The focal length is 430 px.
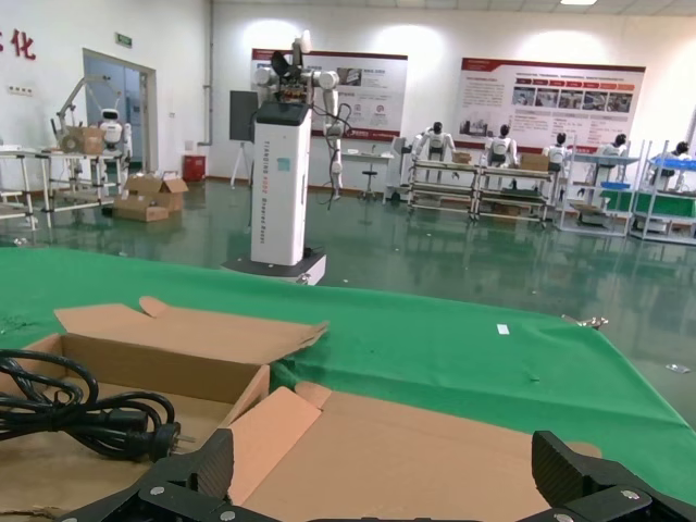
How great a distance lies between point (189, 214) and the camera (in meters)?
5.071

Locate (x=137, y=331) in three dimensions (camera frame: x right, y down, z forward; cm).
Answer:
(-27.7, 8.8, 55.2)

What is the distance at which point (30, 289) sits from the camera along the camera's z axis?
0.716 metres

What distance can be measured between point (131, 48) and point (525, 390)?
6.637 meters

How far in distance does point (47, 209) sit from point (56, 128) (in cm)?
111.0

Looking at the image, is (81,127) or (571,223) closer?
(81,127)

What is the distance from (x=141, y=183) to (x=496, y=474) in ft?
17.427

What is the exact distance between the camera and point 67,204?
4802 millimetres

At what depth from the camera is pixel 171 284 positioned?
79.6cm

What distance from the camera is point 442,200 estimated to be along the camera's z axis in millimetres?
6074

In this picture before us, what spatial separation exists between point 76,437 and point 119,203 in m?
5.070

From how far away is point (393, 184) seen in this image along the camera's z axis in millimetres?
6290

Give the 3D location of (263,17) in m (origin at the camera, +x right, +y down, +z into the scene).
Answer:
(-1.295, -3.674, 6.315)

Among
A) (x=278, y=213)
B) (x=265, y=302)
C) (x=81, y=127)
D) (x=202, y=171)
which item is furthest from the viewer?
(x=202, y=171)

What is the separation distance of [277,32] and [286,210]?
16.212ft

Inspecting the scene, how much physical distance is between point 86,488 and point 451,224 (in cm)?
530.1

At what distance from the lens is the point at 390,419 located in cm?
44.2

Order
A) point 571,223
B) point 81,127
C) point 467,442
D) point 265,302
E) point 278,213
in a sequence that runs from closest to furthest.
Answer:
1. point 467,442
2. point 265,302
3. point 278,213
4. point 81,127
5. point 571,223

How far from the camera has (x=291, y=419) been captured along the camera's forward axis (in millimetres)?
401

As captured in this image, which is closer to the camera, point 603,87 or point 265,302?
point 265,302

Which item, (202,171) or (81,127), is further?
(202,171)

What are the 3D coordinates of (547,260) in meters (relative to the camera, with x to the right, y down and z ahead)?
(1.954, -0.032, 4.207)

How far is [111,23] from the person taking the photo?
526.7 cm
